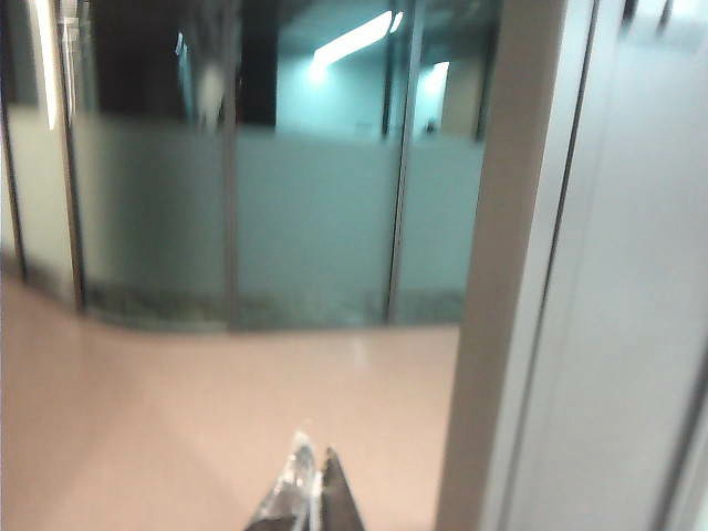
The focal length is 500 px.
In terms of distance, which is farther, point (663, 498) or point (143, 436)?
point (143, 436)

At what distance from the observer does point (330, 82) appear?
2.667 m

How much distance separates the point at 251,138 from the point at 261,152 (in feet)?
0.264

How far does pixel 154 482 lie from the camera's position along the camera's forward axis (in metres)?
1.665

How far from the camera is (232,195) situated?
8.598 ft

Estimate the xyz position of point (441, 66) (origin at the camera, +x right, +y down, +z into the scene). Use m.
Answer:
(0.426, -1.086, 2.737)

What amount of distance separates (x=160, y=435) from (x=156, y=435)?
16 mm

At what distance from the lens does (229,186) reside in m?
2.604

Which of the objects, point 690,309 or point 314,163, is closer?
point 690,309

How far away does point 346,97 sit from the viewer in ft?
8.868

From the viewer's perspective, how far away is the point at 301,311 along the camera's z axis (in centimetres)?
288.4

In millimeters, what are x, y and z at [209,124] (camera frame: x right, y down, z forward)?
(-771, -714, 2526)

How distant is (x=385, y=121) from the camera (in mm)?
2775

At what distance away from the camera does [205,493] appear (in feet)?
5.380

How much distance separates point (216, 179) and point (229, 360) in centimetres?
92.0

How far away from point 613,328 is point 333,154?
2.327 m

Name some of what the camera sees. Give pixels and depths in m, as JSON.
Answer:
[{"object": "floor", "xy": [198, 420], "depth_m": 2.008}]

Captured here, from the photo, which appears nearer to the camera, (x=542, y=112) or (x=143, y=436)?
(x=542, y=112)
